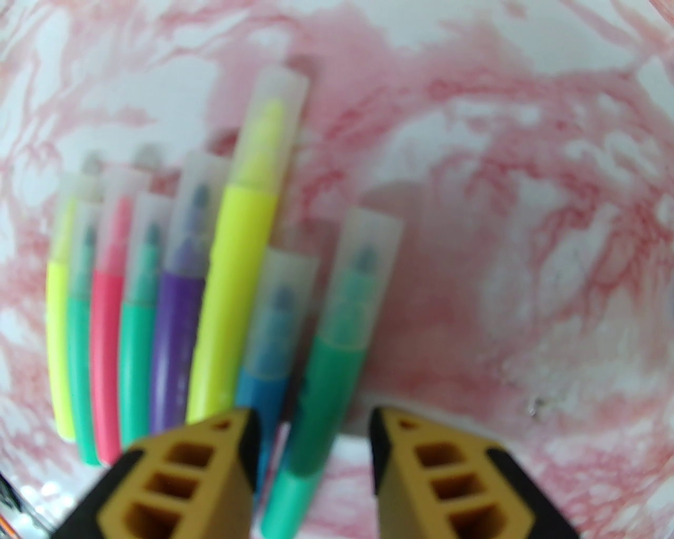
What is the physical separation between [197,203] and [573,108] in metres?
0.122

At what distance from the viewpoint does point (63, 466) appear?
0.146m

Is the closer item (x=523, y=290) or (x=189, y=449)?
(x=189, y=449)

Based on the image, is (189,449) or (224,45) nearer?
(189,449)

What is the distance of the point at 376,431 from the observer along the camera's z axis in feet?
0.271

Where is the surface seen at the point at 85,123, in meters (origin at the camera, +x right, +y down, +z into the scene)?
(-0.098, -0.056, 0.117)

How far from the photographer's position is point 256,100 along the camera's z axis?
9.5cm

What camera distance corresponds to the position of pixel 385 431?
0.251ft

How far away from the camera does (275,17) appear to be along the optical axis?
0.319ft

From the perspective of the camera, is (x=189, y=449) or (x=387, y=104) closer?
(x=189, y=449)

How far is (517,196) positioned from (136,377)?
0.440 ft

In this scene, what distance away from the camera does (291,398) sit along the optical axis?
105mm

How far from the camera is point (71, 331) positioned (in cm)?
11.0

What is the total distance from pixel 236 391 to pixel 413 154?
8.6 centimetres

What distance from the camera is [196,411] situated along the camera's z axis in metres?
0.098

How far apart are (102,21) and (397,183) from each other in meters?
0.157

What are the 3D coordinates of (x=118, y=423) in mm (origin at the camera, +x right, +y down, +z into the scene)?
(-79, 68, 111)

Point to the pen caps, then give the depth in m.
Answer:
(368, 252), 0.092 m
